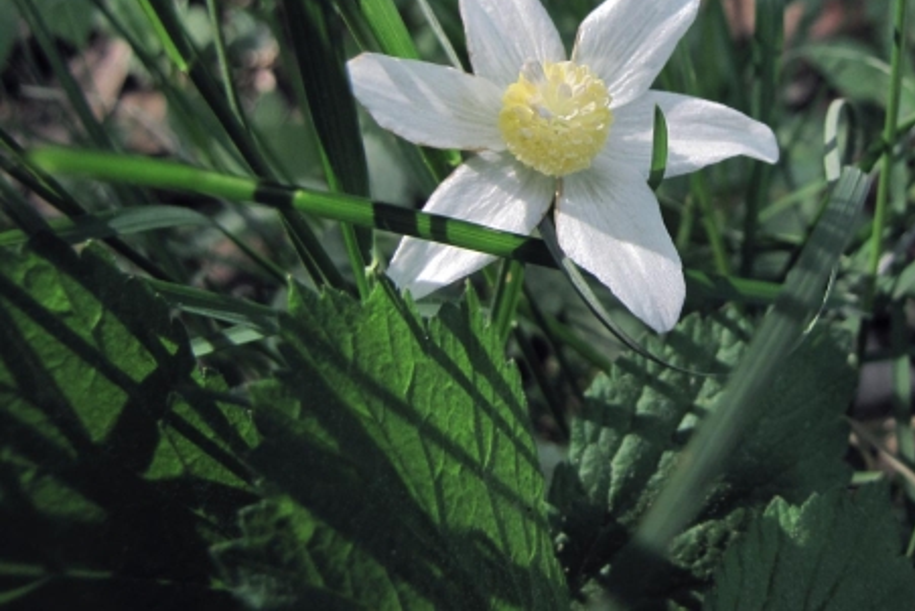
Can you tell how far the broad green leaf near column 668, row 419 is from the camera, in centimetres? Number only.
16
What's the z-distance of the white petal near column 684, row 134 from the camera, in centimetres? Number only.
16
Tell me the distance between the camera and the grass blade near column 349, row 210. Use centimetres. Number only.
14
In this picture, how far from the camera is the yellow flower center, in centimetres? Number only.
16
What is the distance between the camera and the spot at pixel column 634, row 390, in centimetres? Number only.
17
